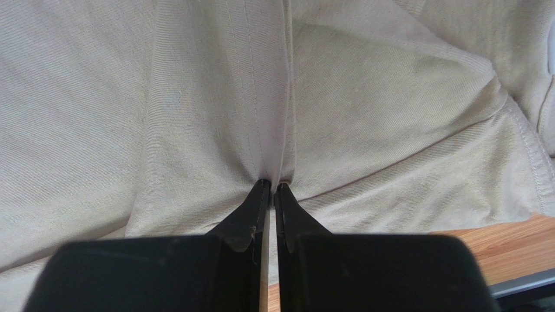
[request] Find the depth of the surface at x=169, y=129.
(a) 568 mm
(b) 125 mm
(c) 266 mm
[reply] b
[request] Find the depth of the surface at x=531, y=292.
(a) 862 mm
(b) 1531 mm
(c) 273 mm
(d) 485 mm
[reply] c
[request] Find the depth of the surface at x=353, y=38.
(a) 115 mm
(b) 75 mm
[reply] a
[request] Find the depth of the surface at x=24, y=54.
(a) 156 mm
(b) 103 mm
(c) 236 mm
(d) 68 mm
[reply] b
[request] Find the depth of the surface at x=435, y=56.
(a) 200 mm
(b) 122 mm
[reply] b
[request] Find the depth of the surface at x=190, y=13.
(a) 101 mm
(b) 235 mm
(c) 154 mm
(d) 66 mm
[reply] a
